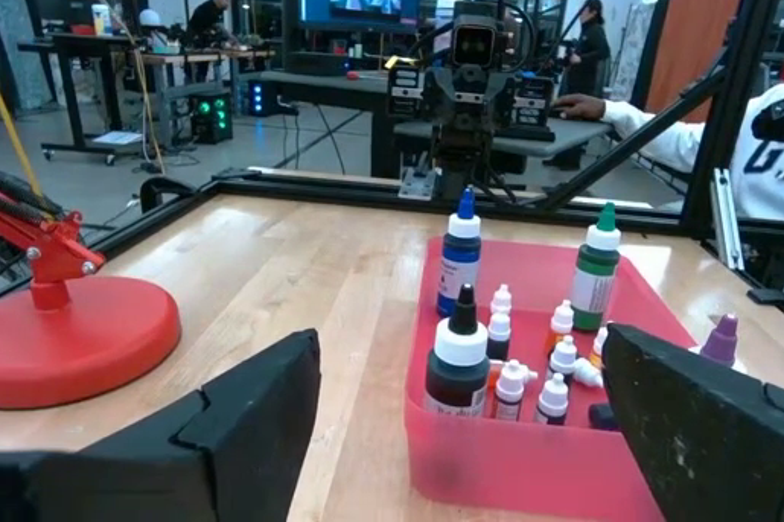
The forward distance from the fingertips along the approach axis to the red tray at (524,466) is 107 mm.
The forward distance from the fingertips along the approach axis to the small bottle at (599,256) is 301 mm.
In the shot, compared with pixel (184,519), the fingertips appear higher.
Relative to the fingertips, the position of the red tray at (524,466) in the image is lower.
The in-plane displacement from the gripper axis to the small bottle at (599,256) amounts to 150 mm to the right and 92 mm down.
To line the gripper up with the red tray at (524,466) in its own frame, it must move 137 mm down.
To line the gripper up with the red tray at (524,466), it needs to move 48 mm to the right.
